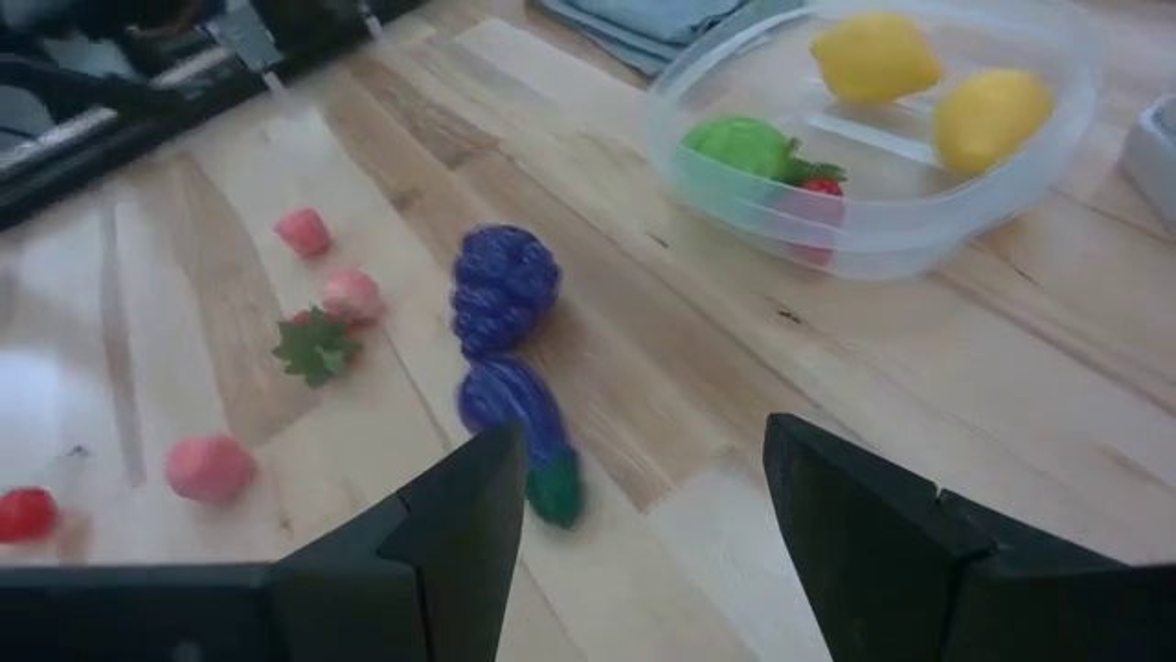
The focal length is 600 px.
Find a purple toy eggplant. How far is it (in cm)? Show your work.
Position in the image: (504, 394)
Endpoints: (473, 364), (581, 498)
Span in the image = sqrt((581 - 473)^2 + (498 - 364)^2) = 172 px
Physical span ≈ 6.9 cm
Distance = focal length * physical span / span in the image = 600 * 6.9 / 172 = 24.1 cm
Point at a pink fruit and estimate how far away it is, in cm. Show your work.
Position in the image: (300, 228)
Endpoints: (286, 213), (324, 251)
Span in the image = sqrt((324 - 286)^2 + (251 - 213)^2) = 54 px
Physical span ≈ 3.1 cm
Distance = focal length * physical span / span in the image = 600 * 3.1 / 54 = 34.4 cm
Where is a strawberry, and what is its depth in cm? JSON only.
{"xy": [26, 504], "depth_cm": 27.8}
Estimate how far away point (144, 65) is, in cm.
54.3
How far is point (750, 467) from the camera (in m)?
0.221
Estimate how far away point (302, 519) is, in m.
0.255
